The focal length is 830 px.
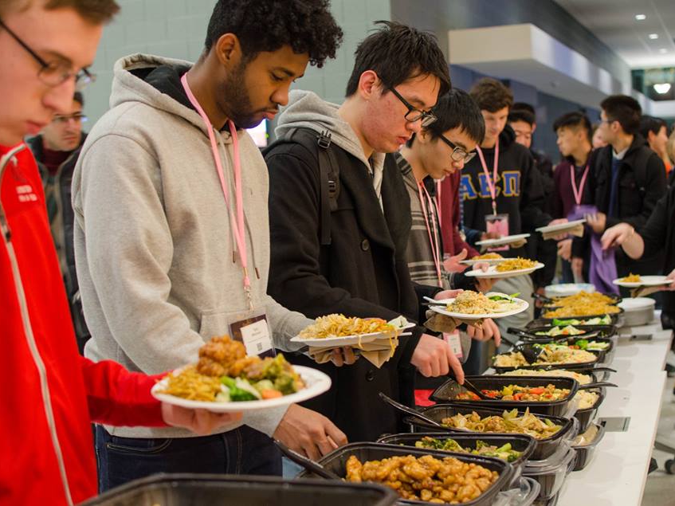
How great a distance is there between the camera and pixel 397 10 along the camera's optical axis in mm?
5663

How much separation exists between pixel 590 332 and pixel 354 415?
5.37 feet

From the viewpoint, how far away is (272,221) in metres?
2.04

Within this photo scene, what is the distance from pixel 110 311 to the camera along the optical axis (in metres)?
1.43

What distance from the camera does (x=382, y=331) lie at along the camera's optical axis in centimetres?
174

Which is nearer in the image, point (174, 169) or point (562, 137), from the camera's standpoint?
point (174, 169)

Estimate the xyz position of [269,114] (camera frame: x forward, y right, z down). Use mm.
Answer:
(1717, -140, -287)

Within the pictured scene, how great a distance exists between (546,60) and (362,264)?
6.44m

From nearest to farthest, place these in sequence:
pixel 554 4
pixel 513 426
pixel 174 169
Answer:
pixel 174 169 < pixel 513 426 < pixel 554 4

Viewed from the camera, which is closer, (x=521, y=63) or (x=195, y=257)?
(x=195, y=257)

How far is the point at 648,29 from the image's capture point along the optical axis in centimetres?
1439

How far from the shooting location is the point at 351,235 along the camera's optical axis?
218 cm

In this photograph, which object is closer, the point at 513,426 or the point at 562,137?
the point at 513,426

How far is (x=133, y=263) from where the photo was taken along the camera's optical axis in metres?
1.41

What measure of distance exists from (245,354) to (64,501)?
34 cm

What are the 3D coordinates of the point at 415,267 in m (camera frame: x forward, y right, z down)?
(2.87, 0.27, 0.05)

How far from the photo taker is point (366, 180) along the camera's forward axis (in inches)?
89.3

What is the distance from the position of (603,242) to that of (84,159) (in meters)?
3.62

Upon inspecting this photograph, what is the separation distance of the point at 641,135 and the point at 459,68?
5.60 ft

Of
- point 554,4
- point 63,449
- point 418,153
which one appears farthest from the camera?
point 554,4

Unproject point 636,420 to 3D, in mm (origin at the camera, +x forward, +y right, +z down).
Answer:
(2587, 927, 520)

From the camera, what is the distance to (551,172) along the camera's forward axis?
8.74 m

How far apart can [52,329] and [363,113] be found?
1.33 m
